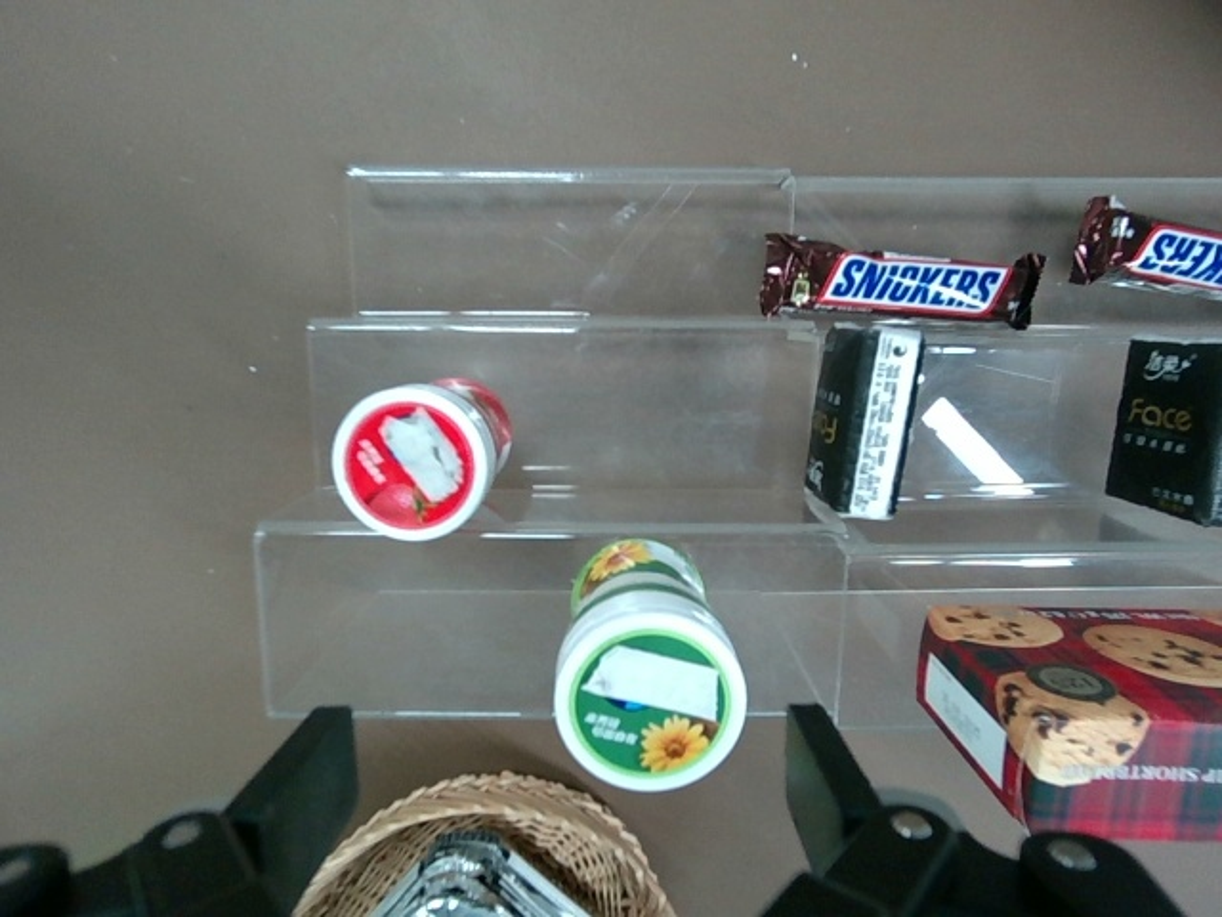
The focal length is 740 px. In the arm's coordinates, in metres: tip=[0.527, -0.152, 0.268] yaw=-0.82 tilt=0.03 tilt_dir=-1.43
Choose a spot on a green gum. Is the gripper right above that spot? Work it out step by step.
Green gum: at (650, 684)
Going straight down, the gripper lands at: (581, 620)
Offset right in the image ~ 0.018 m
Offset up in the image ~ -0.017 m
Image right, in the arm's axes = (cos(yaw), sin(yaw)) = (cos(-0.82), sin(-0.82)) = (0.682, -0.731)
Image up, in the arm's axes = (-sin(yaw), cos(yaw)) = (0.731, 0.682)
Move = offset right * image right + offset up * image up = 0.018 * (0.682, -0.731) + (-0.017) * (0.731, 0.682) = (0.000, -0.025) m
New position = tip + move = (0.527, -0.152) + (0.000, -0.025) = (0.527, -0.177) m
Length of the move = sqrt(0.000**2 + (-0.025)**2) = 0.025 m
Lined up (within 0.02 m)? 0.025 >= 0.02, so no
